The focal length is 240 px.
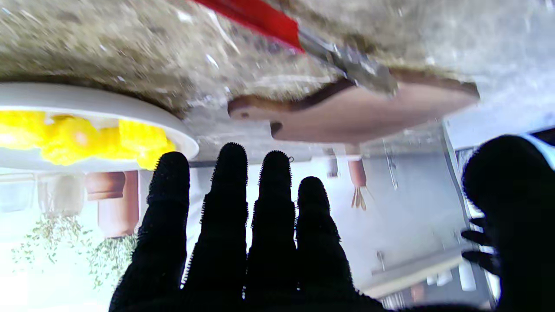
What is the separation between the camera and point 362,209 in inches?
31.31

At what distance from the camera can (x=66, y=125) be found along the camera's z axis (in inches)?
9.19

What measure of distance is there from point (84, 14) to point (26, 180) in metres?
0.563

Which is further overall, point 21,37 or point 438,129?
point 438,129

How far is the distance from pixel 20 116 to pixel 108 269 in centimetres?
47.7

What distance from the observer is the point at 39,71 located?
17.5 cm

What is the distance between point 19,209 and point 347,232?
0.830 metres

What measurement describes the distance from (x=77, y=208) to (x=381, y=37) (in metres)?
0.652

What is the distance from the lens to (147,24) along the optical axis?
0.476ft

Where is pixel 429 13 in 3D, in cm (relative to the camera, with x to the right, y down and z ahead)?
(11.1, -9.9, 16.3)

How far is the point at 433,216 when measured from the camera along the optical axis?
2.924 feet

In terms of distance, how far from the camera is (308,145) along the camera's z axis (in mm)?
531

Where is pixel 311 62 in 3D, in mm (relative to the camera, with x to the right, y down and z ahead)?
(36, -80, 206)

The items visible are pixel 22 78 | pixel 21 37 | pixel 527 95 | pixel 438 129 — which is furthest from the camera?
pixel 438 129

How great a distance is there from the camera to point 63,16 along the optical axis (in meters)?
0.132

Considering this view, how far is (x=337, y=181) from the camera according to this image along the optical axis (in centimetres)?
79.3

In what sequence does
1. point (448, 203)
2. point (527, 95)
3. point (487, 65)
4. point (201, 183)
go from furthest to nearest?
point (448, 203) → point (201, 183) → point (527, 95) → point (487, 65)

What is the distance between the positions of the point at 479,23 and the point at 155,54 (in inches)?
9.69

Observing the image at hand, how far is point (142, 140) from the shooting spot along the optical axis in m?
0.251

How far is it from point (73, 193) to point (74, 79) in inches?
18.08

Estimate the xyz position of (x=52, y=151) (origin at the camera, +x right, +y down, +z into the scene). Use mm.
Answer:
(-213, -3, 228)

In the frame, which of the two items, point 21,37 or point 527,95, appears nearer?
point 21,37

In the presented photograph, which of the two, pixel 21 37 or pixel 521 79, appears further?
pixel 521 79
